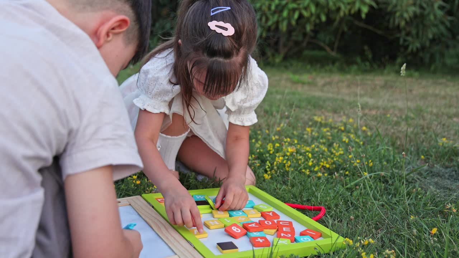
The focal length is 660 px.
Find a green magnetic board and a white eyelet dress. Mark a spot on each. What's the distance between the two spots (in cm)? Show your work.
Green magnetic board: at (278, 250), depth ≈ 124.7 cm
White eyelet dress: at (203, 109), depth ≈ 166.3 cm
Offset in the image plane ≈ 32.3 cm
Depth offset = 166.3 - 124.7 = 41.6 cm
Distance = sqrt(offset in the image plane^2 + depth offset^2) = sqrt(32.3^2 + 41.6^2) = 52.7 cm
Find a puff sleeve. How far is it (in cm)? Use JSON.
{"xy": [247, 97], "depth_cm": 159.3}
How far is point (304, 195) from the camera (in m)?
1.539
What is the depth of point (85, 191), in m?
0.980
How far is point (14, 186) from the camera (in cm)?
96.0
